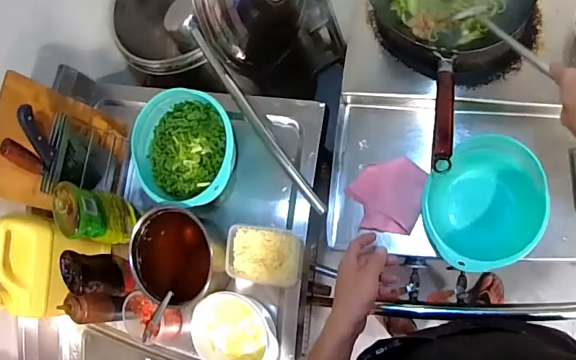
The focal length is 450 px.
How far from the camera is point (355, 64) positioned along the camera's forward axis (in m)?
0.875

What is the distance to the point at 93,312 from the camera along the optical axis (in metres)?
0.753

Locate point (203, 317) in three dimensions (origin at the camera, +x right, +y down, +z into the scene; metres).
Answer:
(-0.172, 0.258, 0.809)

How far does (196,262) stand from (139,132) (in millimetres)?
272

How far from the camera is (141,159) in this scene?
0.832 m

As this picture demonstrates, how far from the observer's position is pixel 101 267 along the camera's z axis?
747 mm

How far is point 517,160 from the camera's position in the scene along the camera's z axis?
0.708m

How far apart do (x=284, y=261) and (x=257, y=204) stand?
13.5 cm

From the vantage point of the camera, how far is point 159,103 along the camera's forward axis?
2.768 ft

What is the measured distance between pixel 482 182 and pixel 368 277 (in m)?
0.328

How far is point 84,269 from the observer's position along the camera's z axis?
70.9 centimetres

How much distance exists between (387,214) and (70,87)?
2.629ft

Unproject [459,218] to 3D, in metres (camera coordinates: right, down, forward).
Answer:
(0.309, 0.075, 0.770)

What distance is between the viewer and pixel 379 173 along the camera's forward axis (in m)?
0.816

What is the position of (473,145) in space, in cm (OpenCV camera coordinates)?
(33.9, -6.1, 76.1)

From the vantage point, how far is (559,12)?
2.389ft
